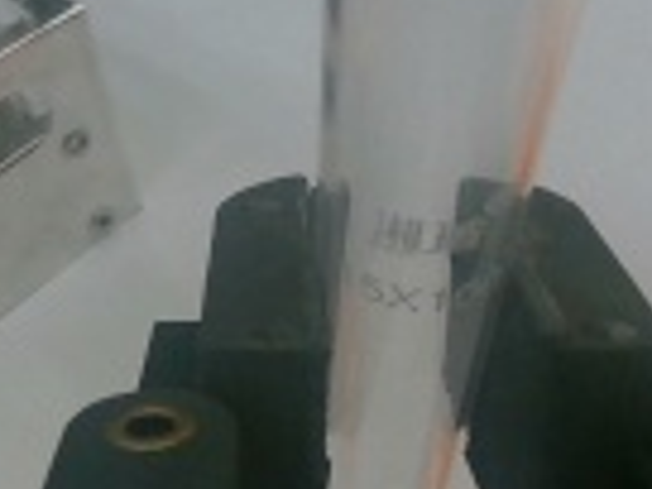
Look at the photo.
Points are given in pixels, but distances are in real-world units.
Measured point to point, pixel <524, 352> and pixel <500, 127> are 1.9 centimeters apart.
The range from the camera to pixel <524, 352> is 8.2 centimeters.
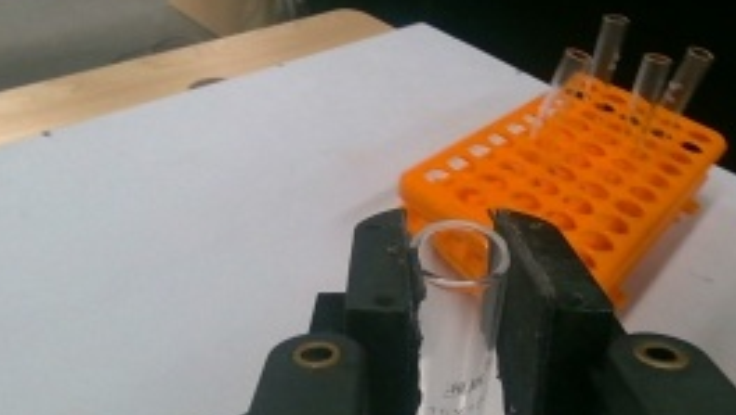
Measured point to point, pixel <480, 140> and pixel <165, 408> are 23.9 centimeters apart.
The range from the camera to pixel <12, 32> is 191.2 centimeters.
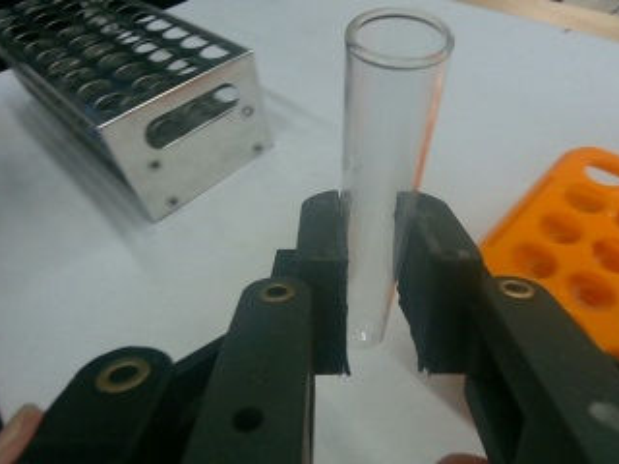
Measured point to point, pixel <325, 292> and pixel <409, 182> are 2.5 centimeters apart.
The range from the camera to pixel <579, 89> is 30.8 centimeters.
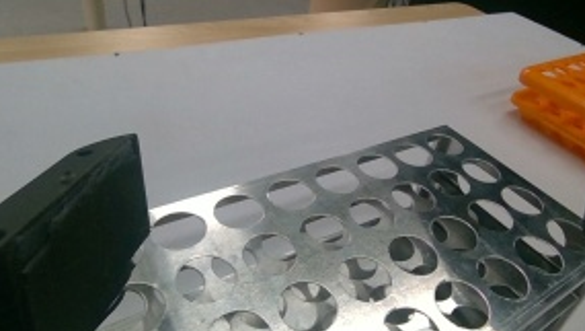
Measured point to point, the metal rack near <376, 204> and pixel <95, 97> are 26.5 centimeters apart.
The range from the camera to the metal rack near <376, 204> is 18.5 centimeters.
